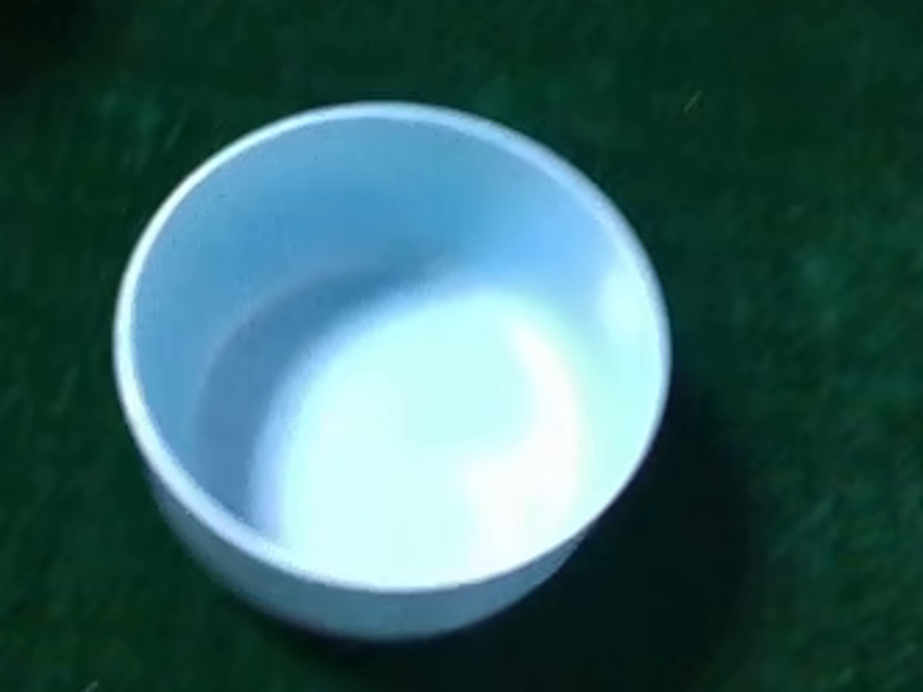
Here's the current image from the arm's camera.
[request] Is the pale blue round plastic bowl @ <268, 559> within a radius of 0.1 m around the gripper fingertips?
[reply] no
